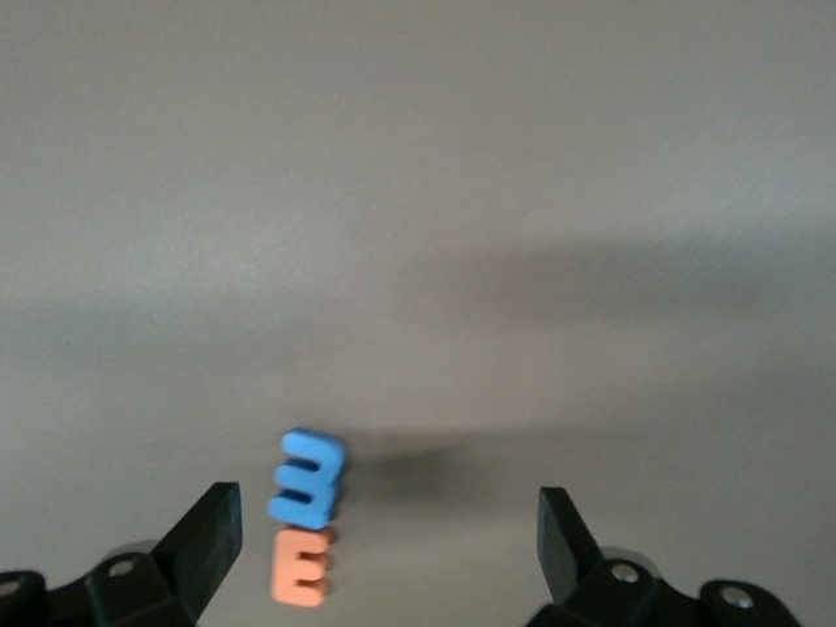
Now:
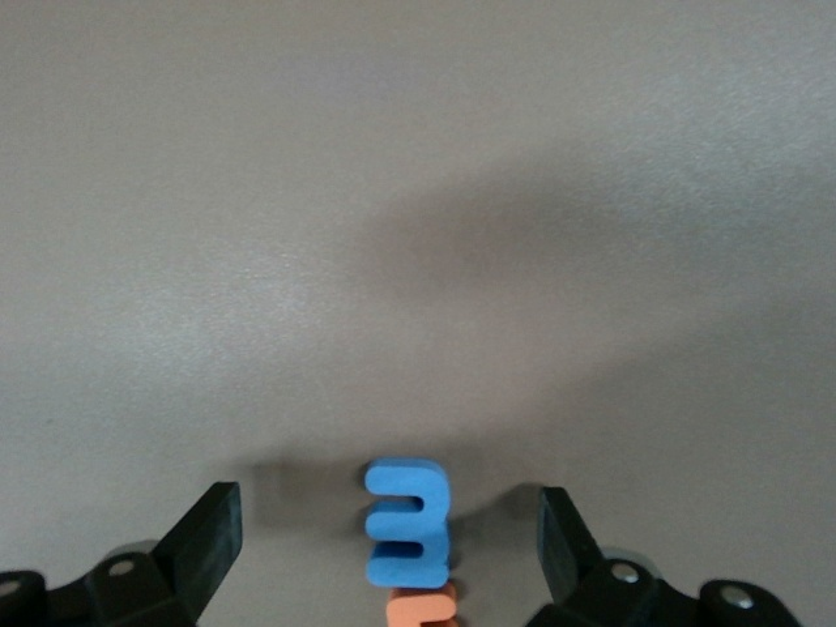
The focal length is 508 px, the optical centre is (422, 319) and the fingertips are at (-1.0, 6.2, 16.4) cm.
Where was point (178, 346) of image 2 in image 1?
[174, 311]
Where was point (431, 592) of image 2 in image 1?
[311, 531]
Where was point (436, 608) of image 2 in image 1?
[312, 543]
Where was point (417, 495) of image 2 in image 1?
[316, 460]
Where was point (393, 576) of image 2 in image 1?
[287, 514]
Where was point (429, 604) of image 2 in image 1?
[307, 539]
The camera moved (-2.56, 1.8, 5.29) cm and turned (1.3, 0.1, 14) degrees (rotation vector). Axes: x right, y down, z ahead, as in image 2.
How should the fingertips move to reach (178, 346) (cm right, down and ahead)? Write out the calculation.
In image 1: (174, 311)
Lens distortion: small
With the camera's turn undone = (174, 311) rotated by (-1.3, -0.1, -14) degrees = (179, 383)
Shift in y = 383 - 346 = 37 px
Pixels from centre = 383 - 319 = 64 px
Depth = (focal length * move down - pixels from centre * move ahead) / shift = (508 * 1.8 - 64 * 5.29) / 37 = (914.4 - 338.56) / 37 = 575.84 / 37 = 15.6 cm
Right of the camera = (x - centre x) * depth / focal length = (178 - 422) * 15.6 / 508 = -7.5 cm
Down from the camera = (y - centre y) * depth / focal length = (346 - 319) * 15.6 / 508 = 0.8 cm
From the fingertips = (right, down, depth) - fingertips = (-7.5, 0.8, 15.6) - (-1.0, 6.2, 16.4) = (-6.5, -5.4, -0.8) cm
Would the fingertips close on that exact spot? no
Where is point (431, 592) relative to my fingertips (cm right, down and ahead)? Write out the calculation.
In image 1: (311, 531)
Lens distortion: small
With the camera's turn undone = (311, 531) rotated by (-1.3, -0.1, -14) degrees = (366, 566)
Shift in x = 366 - 431 = -65 px
Pixels from centre = 366 - 422 = -56 px
Depth = (focal length * move right - pixels from centre * move ahead) / shift = (508 * (-2.56) - (-56) * 5.29) / (-65) = (-1300.48 - (-296.24)) / (-65) = -1004.24 / (-65) = 15.4 cm
Right of the camera = (x - centre x) * depth / focal length = (431 - 422) * 15.4 / 508 = 0.3 cm
Down from the camera = (y - centre y) * depth / focal length = (592 - 319) * 15.4 / 508 = 8.3 cm
From the fingertips = (right, down, depth) - fingertips = (0.3, 8.3, 15.4) - (-1.0, 6.2, 16.4) = (1.3, 2.1, -1.0) cm
Would the fingertips close on that exact spot? no
